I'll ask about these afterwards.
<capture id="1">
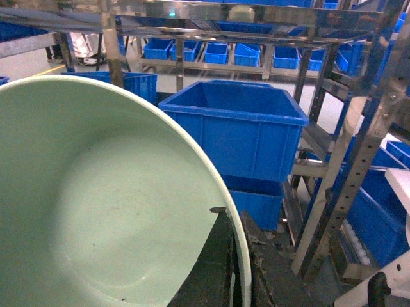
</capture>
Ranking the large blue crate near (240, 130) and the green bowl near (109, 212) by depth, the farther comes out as the large blue crate.
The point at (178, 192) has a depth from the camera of 0.110 metres.
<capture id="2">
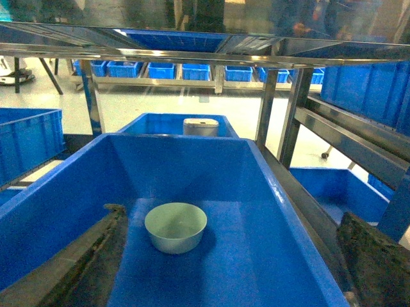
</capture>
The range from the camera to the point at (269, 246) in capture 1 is 0.076 metres.
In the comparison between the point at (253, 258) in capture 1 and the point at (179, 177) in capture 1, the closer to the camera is the point at (253, 258) in capture 1.
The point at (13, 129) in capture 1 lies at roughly 0.096 metres from the camera.
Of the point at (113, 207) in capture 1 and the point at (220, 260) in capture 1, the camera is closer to the point at (220, 260) in capture 1.
